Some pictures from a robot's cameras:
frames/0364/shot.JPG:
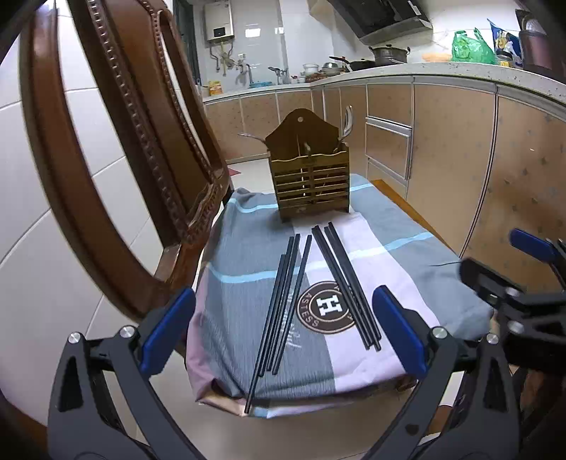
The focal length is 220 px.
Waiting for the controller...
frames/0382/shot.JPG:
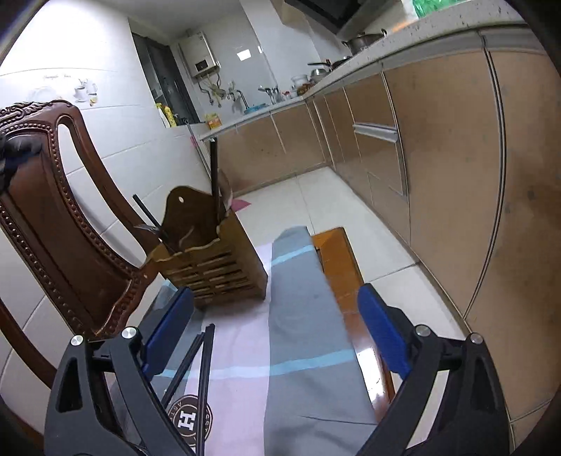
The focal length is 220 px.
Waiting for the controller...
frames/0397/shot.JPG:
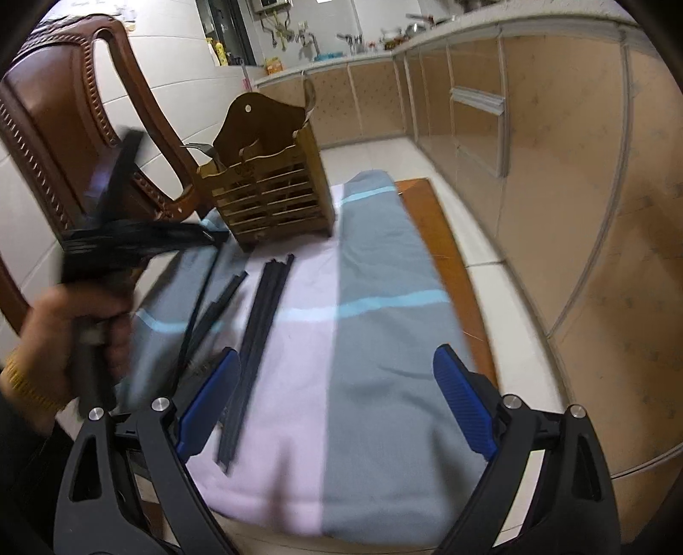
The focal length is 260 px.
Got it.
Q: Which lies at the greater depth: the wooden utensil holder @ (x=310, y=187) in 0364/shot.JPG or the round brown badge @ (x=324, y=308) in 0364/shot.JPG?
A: Of the two, the wooden utensil holder @ (x=310, y=187) in 0364/shot.JPG and the round brown badge @ (x=324, y=308) in 0364/shot.JPG, the farther is the wooden utensil holder.
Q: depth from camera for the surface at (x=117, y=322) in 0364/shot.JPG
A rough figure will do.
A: From where the picture was taken, the surface at (x=117, y=322) in 0364/shot.JPG is about 492 millimetres away.
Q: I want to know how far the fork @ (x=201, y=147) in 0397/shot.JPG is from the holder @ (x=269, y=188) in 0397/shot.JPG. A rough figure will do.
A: From the fork @ (x=201, y=147) in 0397/shot.JPG to the holder @ (x=269, y=188) in 0397/shot.JPG it is 134 millimetres.
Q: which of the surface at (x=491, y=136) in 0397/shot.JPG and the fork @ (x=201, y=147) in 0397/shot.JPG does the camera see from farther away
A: Of the pair the surface at (x=491, y=136) in 0397/shot.JPG and the fork @ (x=201, y=147) in 0397/shot.JPG, the one farther out is the surface at (x=491, y=136) in 0397/shot.JPG.
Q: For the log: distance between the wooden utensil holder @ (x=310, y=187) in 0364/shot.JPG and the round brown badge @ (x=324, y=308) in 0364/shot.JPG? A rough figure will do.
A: As the crow flies, the wooden utensil holder @ (x=310, y=187) in 0364/shot.JPG to the round brown badge @ (x=324, y=308) in 0364/shot.JPG is 222 millimetres.
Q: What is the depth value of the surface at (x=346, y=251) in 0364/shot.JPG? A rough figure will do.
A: The estimated depth of the surface at (x=346, y=251) in 0364/shot.JPG from the camera is 328 millimetres.
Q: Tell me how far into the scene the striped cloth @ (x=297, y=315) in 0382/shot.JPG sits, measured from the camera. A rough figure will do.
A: In camera coordinates, the striped cloth @ (x=297, y=315) in 0382/shot.JPG has a depth of 270 millimetres.
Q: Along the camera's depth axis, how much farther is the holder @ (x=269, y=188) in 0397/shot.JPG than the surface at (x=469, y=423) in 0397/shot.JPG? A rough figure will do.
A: Seen from the camera, the holder @ (x=269, y=188) in 0397/shot.JPG lies further off than the surface at (x=469, y=423) in 0397/shot.JPG by about 222 millimetres.
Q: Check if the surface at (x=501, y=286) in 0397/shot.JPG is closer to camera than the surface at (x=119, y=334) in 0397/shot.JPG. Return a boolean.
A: False
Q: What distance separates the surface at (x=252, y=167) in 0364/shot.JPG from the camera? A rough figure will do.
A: The distance between the camera and the surface at (x=252, y=167) in 0364/shot.JPG comes out to 2143 millimetres.
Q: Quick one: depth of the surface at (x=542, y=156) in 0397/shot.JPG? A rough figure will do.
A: The surface at (x=542, y=156) in 0397/shot.JPG has a depth from the camera of 411 millimetres.
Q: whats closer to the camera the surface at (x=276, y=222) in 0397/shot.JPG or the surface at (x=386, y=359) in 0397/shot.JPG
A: Of the surface at (x=276, y=222) in 0397/shot.JPG and the surface at (x=386, y=359) in 0397/shot.JPG, the camera is closer to the surface at (x=386, y=359) in 0397/shot.JPG.
